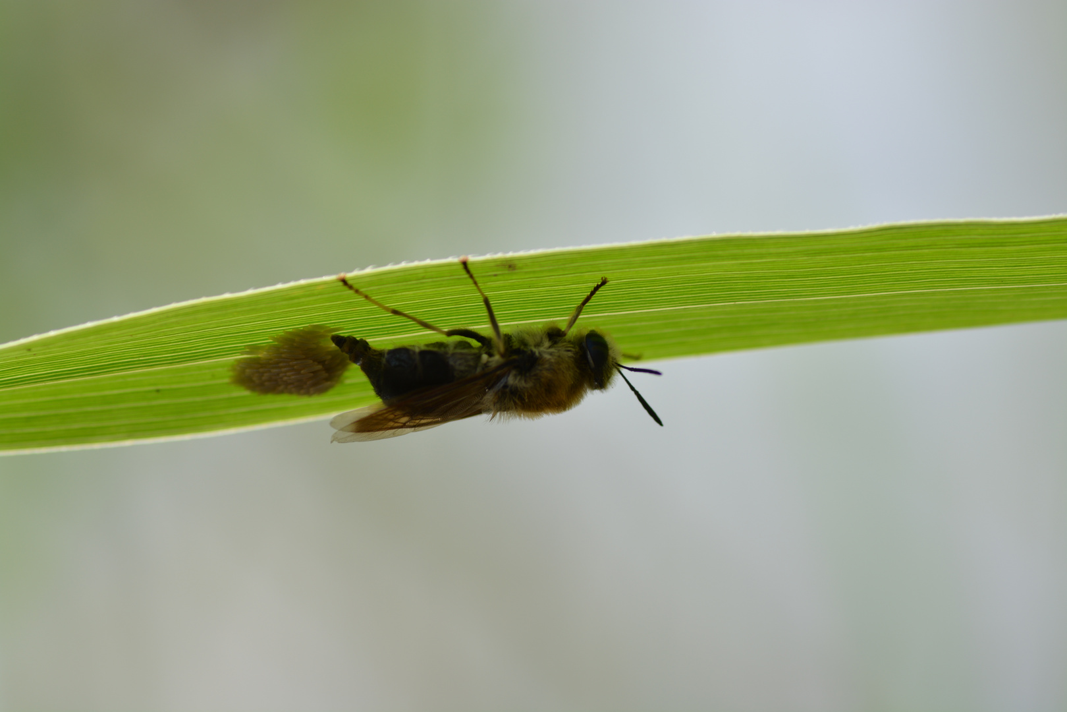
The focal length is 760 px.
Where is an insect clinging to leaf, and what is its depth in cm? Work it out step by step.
Position in the image: (477, 372)
Opposite edges: (330, 424), (659, 372)
Size in the image = √((659 − 330)² + (424 − 372)²) = 333 px
Physical size ≈ 1.6 cm
Distance from the camera = focal length × physical size ÷ size in the image = 760 × 1.6 ÷ 333 = 3.7 cm
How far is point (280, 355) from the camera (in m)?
0.03
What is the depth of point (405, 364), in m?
0.04
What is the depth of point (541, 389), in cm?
3.8
